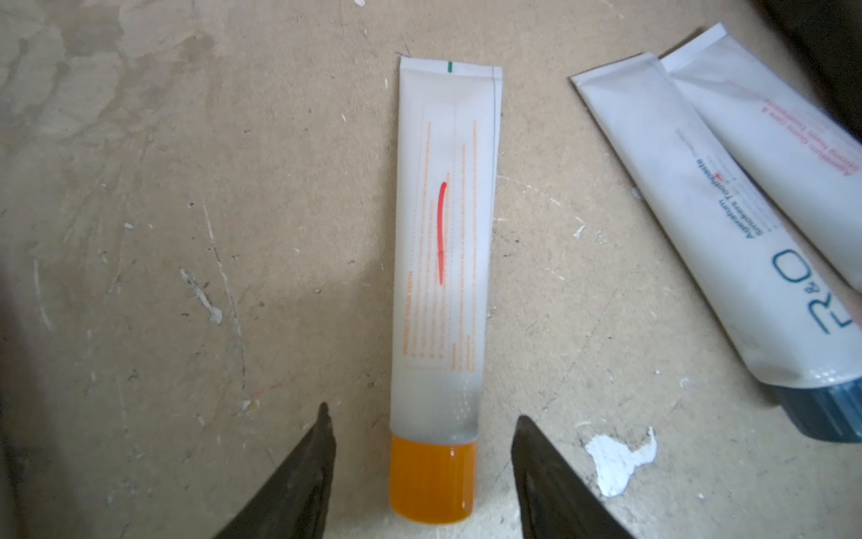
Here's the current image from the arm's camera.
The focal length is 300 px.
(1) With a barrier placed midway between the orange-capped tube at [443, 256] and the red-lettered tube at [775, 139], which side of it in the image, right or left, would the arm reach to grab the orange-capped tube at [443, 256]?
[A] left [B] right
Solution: [A]
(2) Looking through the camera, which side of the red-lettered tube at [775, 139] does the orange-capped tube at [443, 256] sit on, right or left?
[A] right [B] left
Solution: [B]
